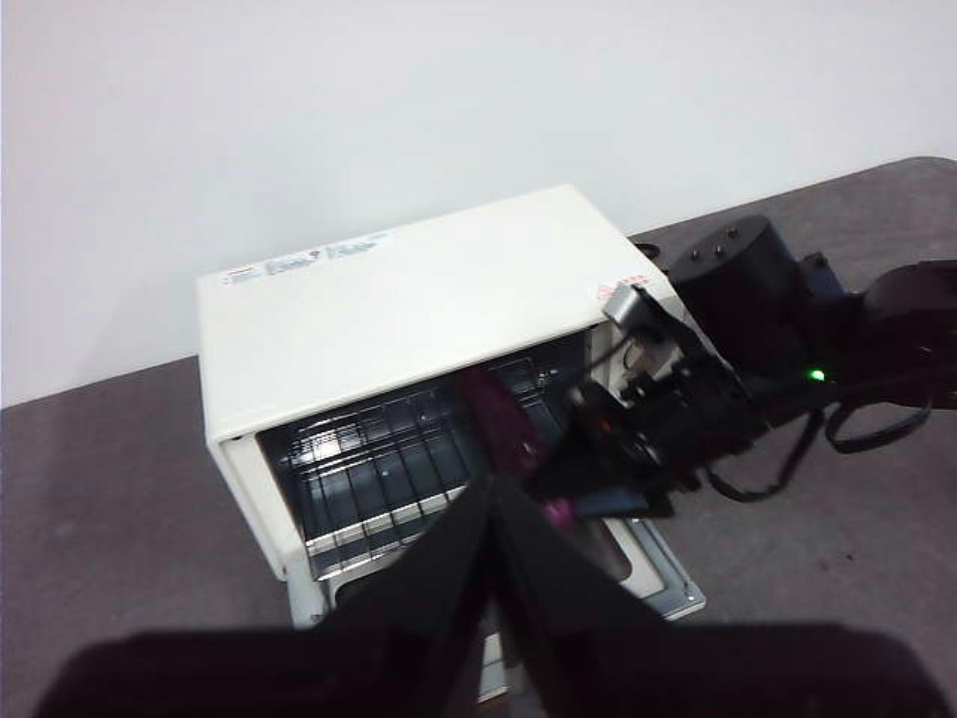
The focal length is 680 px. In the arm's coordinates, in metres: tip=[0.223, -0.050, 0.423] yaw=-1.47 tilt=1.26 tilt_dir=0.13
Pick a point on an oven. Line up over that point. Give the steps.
Oven: at (420, 299)
Going straight down, the gripper lands: below the picture
Gap right in the picture ≈ -0.074 m
Gap up in the picture ≈ 0.372 m
Picture right, in the arm's axes = (cos(yaw), sin(yaw)) = (cos(-1.47), sin(-1.47)) = (0.101, -0.995)
Picture up, in the arm's axes = (-sin(yaw), cos(yaw)) = (0.995, 0.101)
Move = gap right * picture right + gap up * picture up = -0.074 * (0.101, -0.995) + 0.372 * (0.995, 0.101) = (0.363, 0.111) m
Goal = tip + move = (0.223, -0.050) + (0.363, 0.111) = (0.586, 0.061) m
Length of the move = sqrt(0.363^2 + 0.111^2) = 0.380 m
Lined up already (within 0.02 m)? 0.380 >= 0.02, so no
